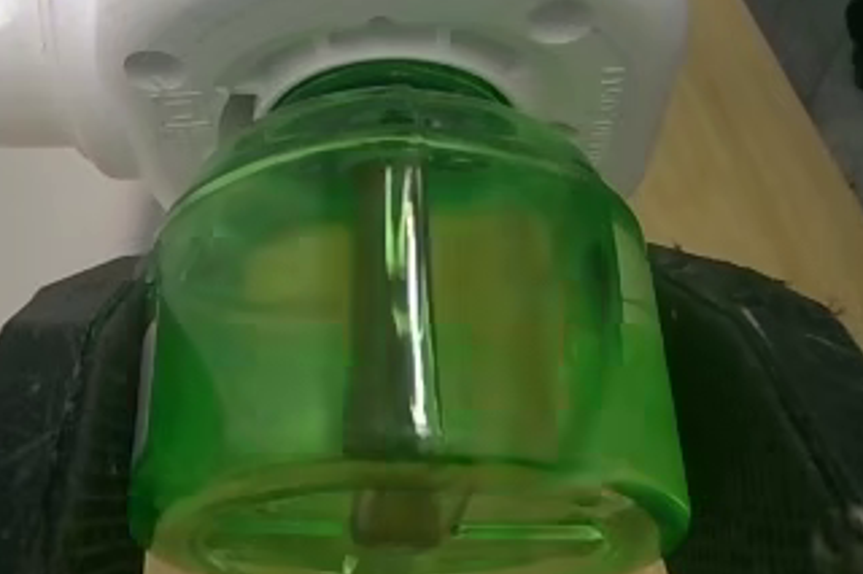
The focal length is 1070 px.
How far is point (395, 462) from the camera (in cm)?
6.6
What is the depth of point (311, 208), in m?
0.075
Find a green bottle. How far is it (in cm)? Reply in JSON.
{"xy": [411, 394], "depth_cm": 6.8}
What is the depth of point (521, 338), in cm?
7.1
